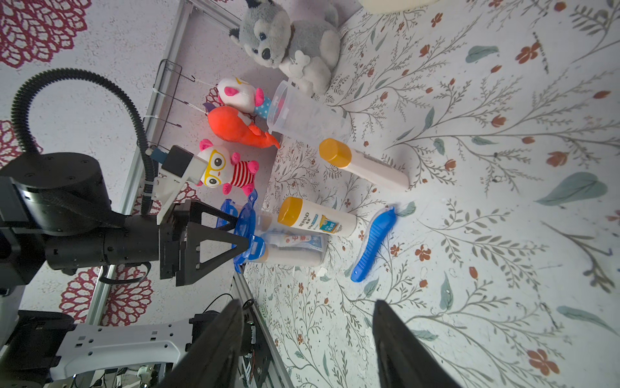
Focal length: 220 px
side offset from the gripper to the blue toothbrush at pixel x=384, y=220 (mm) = 96 to the right
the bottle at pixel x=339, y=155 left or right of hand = right
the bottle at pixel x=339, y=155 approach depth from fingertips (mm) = 147
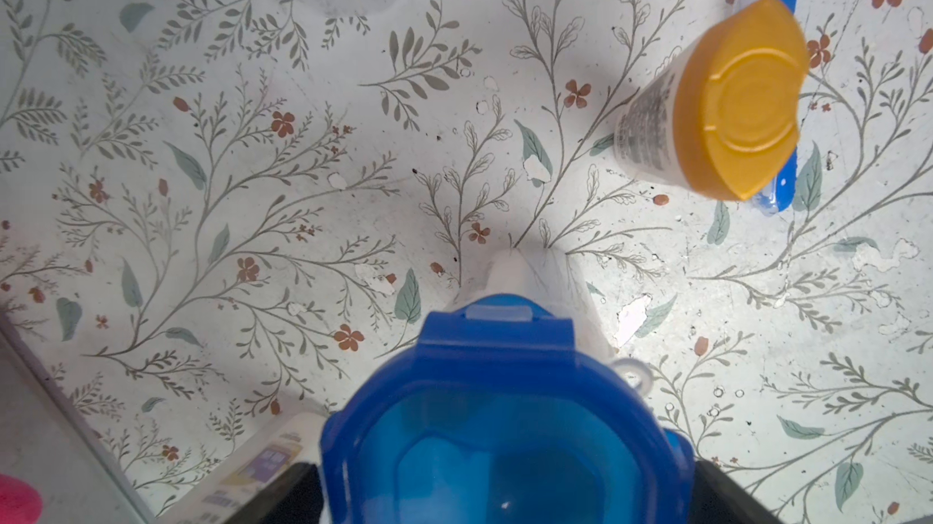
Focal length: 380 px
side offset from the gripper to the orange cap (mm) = 56 to the right
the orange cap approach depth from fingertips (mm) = 38
